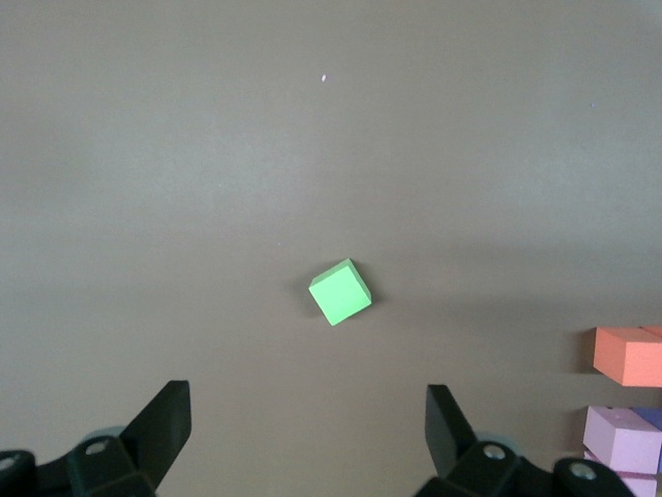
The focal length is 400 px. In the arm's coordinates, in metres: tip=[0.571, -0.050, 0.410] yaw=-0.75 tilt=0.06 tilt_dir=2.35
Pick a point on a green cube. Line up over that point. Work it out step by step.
Green cube: pixel (341, 294)
Spot straight below the gripper: (344, 277)
Offset right in the picture: about -0.004 m
Offset up in the picture: about -0.023 m
Picture right, in the arm's axes = (cos(yaw), sin(yaw)) = (cos(-0.75), sin(-0.75)) = (0.732, -0.682)
Picture up, in the arm's axes = (-sin(yaw), cos(yaw)) = (0.682, 0.732)
Move = offset right * picture right + offset up * picture up = -0.004 * (0.732, -0.682) + (-0.023) * (0.682, 0.732) = (-0.019, -0.014) m
New position = tip + move = (0.571, -0.050) + (-0.019, -0.014) = (0.552, -0.064) m
Distance to move = sqrt((-0.019)^2 + (-0.014)^2) = 0.024 m
Already lined up (within 0.02 m)? 0.024 >= 0.02, so no
